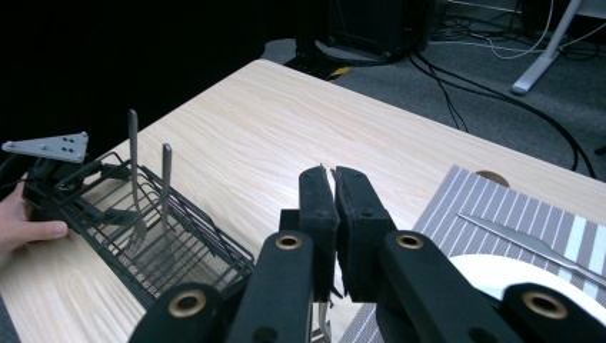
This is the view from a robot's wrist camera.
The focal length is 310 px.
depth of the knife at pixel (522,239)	365 millimetres.
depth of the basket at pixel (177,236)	419 millimetres.
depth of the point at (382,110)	560 millimetres.
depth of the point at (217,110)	607 millimetres.
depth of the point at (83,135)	402 millimetres.
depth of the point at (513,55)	1779 millimetres.
